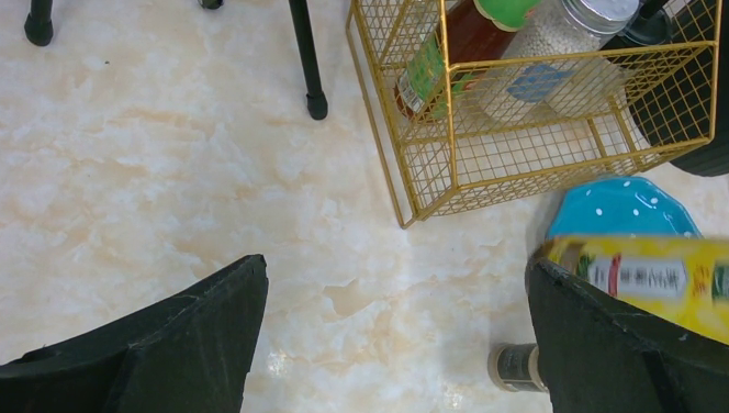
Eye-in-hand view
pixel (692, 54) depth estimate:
0.39 metres
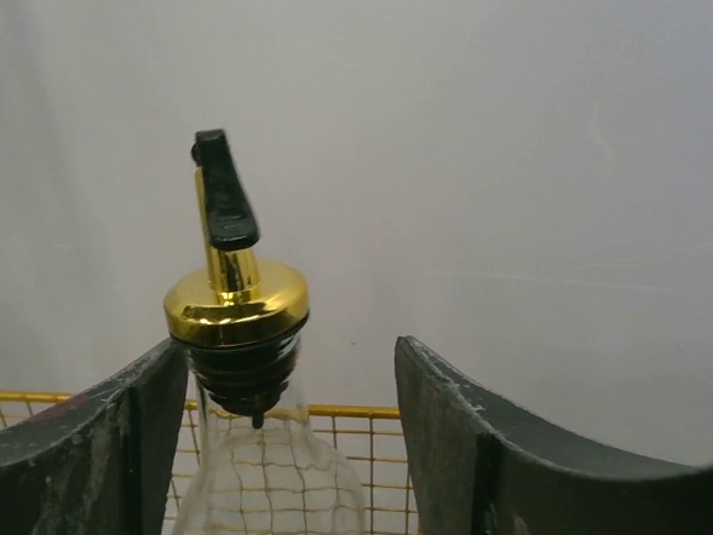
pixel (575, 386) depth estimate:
0.29 metres
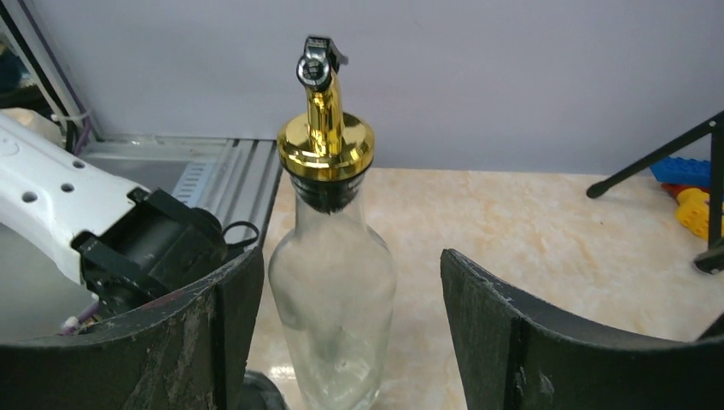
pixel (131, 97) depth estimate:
0.52 metres
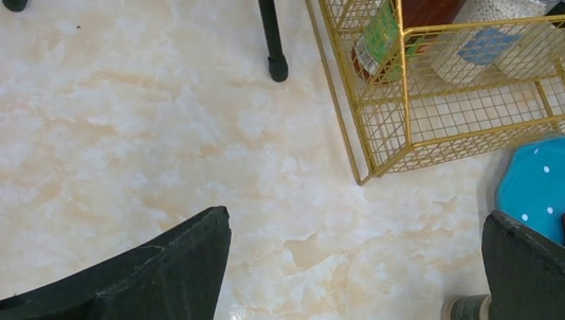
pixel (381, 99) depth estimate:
0.45 metres
